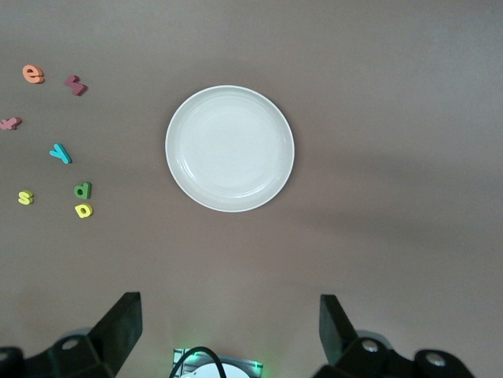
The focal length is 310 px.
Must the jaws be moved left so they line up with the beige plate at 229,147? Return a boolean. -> true
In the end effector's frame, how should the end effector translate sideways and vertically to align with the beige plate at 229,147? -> Move the gripper 24 mm left and 89 mm up.
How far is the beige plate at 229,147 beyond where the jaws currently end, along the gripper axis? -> 335 mm more.
